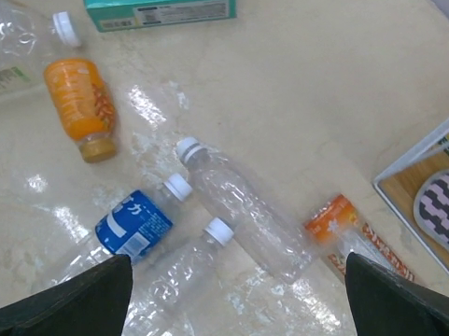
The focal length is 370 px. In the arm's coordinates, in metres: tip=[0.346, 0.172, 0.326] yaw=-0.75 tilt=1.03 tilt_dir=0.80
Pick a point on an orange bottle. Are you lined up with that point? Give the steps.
Orange bottle: pixel (81, 99)
Going straight down, the gripper lands at: (231, 269)
Gap right in the picture ≈ -0.175 m
Gap up in the picture ≈ 0.194 m
Picture right, in the arm's axes = (cos(yaw), sin(yaw)) = (cos(-0.75), sin(-0.75)) = (0.732, -0.682)
Picture up, in the arm's axes = (-sin(yaw), cos(yaw)) = (0.682, 0.732)
Move = gap right × picture right + gap up × picture up = -0.175 × (0.732, -0.682) + 0.194 × (0.682, 0.732) = (0.004, 0.261) m
Target = tip + move = (0.346, 0.172) + (0.004, 0.261) = (0.350, 0.433) m
Length of the move = √(0.004² + 0.261²) = 0.261 m
Lined up (within 0.02 m)? 0.261 ≥ 0.02, so no
